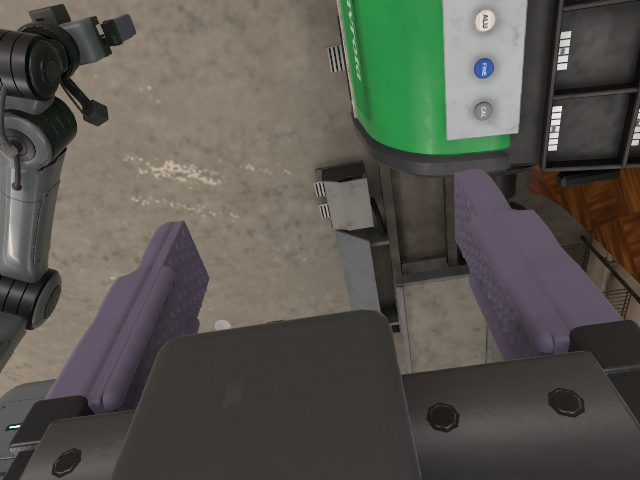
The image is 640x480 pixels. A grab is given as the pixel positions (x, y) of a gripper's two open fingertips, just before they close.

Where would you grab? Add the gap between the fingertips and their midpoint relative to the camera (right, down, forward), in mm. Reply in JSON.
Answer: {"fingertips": [[467, 117], [499, 103]], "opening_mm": 54, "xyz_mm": [277, -219, 733]}

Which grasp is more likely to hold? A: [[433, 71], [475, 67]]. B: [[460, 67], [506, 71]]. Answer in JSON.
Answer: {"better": "B", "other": "finger_hits_object"}

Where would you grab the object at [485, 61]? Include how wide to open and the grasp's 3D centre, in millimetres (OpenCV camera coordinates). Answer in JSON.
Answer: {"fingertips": [[468, 77], [500, 59]], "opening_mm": 53, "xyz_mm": [263, -276, 693]}

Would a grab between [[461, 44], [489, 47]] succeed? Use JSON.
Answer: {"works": false, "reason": "misses"}

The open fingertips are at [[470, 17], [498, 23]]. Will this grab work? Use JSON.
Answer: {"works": true}

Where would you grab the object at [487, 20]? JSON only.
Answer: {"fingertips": [[468, 33], [501, 7]]}

